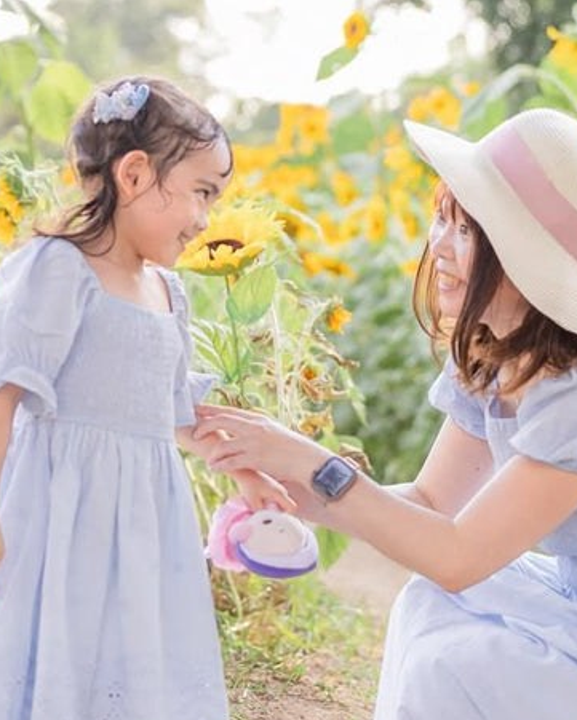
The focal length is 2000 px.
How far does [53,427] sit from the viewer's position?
2370mm

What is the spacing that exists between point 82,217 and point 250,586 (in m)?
1.63

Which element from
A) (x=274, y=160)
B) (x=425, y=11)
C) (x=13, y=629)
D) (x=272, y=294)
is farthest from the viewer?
(x=425, y=11)

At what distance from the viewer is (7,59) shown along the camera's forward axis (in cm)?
412

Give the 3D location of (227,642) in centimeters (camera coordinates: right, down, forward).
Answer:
(-12, 55, 390)

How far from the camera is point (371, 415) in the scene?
244 inches

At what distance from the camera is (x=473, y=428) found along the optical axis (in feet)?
8.57

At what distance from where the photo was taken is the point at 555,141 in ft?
7.89

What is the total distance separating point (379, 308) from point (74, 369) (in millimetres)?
3860

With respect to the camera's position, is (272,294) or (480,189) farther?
(272,294)

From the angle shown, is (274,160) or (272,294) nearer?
(272,294)

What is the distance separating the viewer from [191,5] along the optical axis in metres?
40.3

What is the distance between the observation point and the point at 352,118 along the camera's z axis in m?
6.77

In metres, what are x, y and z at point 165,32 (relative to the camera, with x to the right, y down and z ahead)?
(-2.43, -6.49, 39.89)

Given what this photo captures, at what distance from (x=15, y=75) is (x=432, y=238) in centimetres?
185

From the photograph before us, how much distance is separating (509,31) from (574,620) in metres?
14.1

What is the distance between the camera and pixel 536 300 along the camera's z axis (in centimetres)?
235

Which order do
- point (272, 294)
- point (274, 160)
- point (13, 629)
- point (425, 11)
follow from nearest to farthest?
point (13, 629) < point (272, 294) < point (274, 160) < point (425, 11)

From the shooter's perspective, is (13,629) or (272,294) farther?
(272,294)

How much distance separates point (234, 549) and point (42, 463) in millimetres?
289

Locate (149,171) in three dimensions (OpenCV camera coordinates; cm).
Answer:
(-16, -22, 237)

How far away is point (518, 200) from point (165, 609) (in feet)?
2.12

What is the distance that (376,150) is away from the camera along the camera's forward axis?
785 cm
